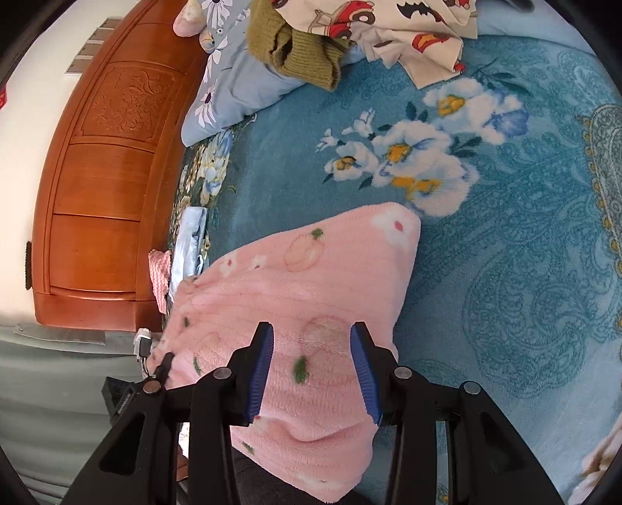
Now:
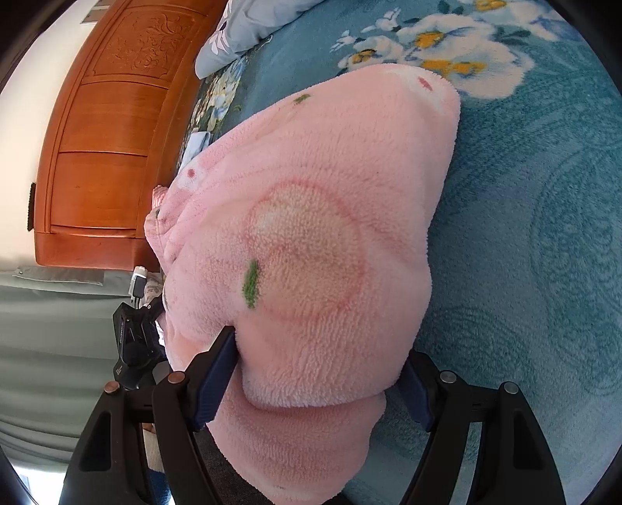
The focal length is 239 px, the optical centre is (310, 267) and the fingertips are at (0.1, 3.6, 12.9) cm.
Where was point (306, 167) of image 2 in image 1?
[334, 307]
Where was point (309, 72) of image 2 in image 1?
[299, 171]
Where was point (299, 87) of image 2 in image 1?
[292, 187]
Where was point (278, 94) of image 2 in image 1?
[273, 188]
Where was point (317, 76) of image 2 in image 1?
[307, 177]
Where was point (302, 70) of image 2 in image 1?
[292, 166]
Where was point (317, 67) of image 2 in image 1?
[306, 167]
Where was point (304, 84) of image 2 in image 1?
[296, 184]
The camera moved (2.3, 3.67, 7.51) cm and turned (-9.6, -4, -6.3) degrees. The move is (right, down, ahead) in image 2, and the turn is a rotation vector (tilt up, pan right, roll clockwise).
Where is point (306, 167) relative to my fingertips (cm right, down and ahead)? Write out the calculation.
Match in image 1: (334, 307)
Lens distortion: small
Corrected for the turn = (334, 307) rotated by (9.6, 4, 6.3) degrees = (348, 270)
Disparity in y = 270 − 167 = 103 px
Pixels from centre = 270 − 267 = 3 px
Depth = (focal length × move down − pixels from centre × move ahead) / disparity = (239 × 3.67 − 3 × 7.51) / 103 = (877.13 − 22.53) / 103 = 854.6 / 103 = 8.3 cm
Right of the camera ≈ -0.1 cm
Down from the camera ≈ -3.7 cm
Offset = (right, down, depth) − fingertips = (-0.1, -3.7, 8.3) − (0.1, 3.6, 12.9) = (-0.2, -7.3, -4.6) cm
Between the fingers? no
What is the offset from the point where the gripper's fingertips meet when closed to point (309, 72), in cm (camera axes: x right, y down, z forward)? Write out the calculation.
Match in image 1: (299, 171)
Lens distortion: too large to triangulate
Depth ≈ 19.3 cm
Right of the camera ≈ -0.1 cm
Down from the camera ≈ -20.9 cm
Offset = (right, down, depth) − fingertips = (-0.1, -20.9, 19.3) − (0.1, 3.6, 12.9) = (-0.2, -24.5, 6.4) cm
Between the fingers? no
